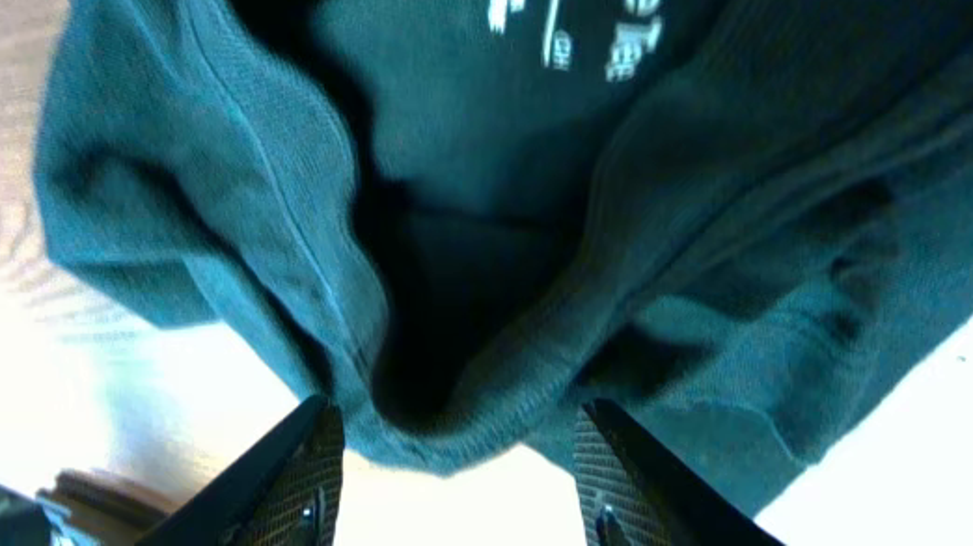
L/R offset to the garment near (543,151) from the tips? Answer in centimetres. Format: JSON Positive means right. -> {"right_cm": 1.7}
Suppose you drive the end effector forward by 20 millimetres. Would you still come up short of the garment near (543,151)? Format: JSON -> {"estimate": true}
